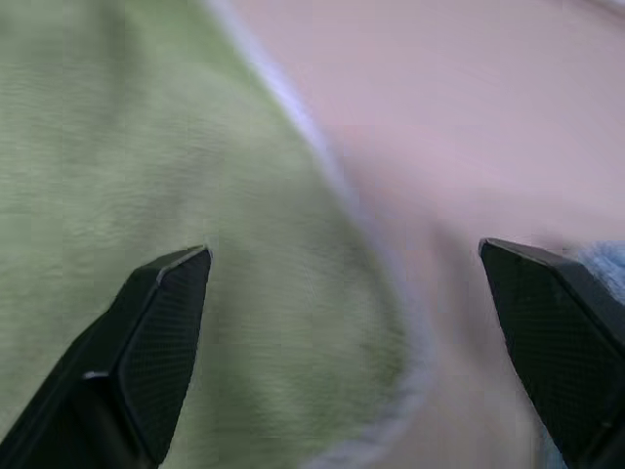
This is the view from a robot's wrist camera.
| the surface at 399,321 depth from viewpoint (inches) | 4.3 |
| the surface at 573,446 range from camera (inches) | 2.5 |
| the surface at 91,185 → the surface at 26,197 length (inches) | 0.7 |
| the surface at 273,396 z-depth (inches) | 3.8 |
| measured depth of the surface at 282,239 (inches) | 4.6 |
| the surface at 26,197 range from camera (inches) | 4.3 |
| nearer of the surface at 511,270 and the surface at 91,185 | surface at 511,270 |
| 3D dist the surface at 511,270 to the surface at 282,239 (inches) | 2.5 |
